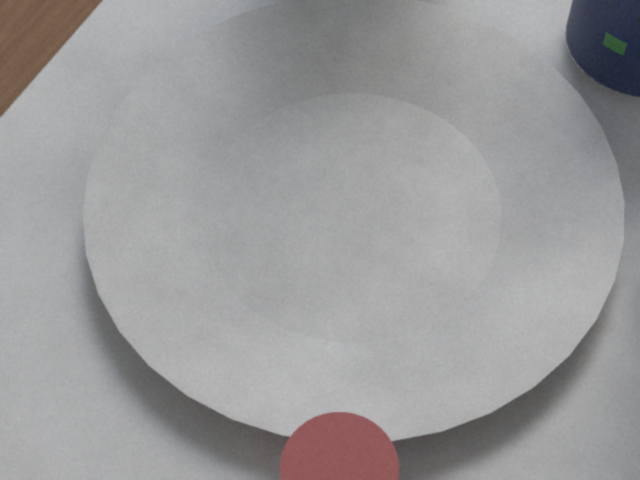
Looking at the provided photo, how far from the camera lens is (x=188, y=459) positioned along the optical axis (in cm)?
36.9

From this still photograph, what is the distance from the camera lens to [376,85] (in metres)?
0.45

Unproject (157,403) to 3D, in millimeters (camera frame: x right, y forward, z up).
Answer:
(-58, 380, -58)

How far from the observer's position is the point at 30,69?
1492 mm

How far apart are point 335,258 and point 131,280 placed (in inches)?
3.03

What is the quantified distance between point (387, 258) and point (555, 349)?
7.4cm

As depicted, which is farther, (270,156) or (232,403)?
(270,156)

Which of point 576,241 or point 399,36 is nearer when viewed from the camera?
point 576,241

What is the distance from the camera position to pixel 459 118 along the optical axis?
438mm

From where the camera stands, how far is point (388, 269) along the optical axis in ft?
1.32

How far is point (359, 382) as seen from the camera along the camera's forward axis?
37.0 centimetres

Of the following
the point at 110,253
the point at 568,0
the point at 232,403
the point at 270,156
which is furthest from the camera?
the point at 568,0

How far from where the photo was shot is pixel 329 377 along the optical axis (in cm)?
37.2

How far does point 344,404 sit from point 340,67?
0.16m

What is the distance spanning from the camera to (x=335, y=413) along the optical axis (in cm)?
30.6

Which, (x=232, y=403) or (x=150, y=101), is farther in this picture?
(x=150, y=101)

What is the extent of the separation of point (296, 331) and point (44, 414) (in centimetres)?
9.4

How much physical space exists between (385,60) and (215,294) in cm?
12.9

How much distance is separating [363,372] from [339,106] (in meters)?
0.12

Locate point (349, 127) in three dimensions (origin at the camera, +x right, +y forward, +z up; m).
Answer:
(0.012, 0.439, 0.046)

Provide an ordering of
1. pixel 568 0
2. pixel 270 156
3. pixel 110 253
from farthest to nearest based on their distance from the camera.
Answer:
1. pixel 568 0
2. pixel 270 156
3. pixel 110 253

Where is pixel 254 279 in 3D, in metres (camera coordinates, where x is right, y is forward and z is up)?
(-0.025, 0.401, -0.015)

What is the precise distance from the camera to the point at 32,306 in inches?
15.83
